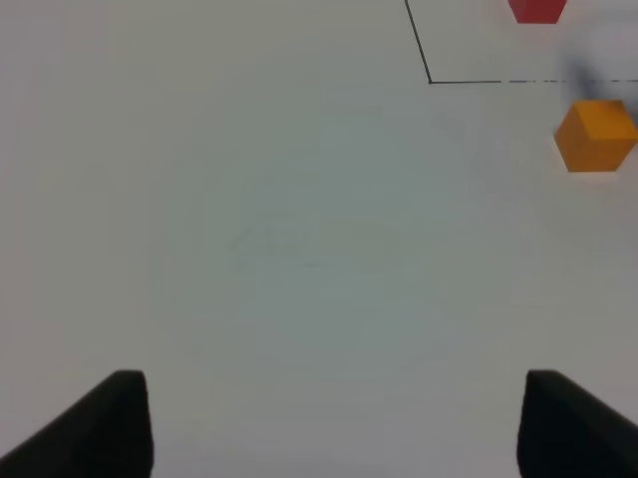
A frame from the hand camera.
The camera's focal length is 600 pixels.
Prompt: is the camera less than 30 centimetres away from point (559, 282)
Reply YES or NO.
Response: NO

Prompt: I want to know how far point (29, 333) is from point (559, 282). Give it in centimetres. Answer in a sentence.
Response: In the real scene, point (29, 333) and point (559, 282) are separated by 34.0 centimetres, point to point.

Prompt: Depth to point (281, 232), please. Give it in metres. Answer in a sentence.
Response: The z-distance from the camera to point (281, 232) is 0.425 metres.

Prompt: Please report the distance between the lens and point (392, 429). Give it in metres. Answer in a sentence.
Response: Along the camera's viewing axis, point (392, 429) is 0.341 metres out.

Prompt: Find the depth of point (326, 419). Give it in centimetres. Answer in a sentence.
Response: Point (326, 419) lies at roughly 34.2 centimetres from the camera.

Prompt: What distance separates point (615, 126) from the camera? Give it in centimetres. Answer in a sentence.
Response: Point (615, 126) is at a depth of 46.4 centimetres.

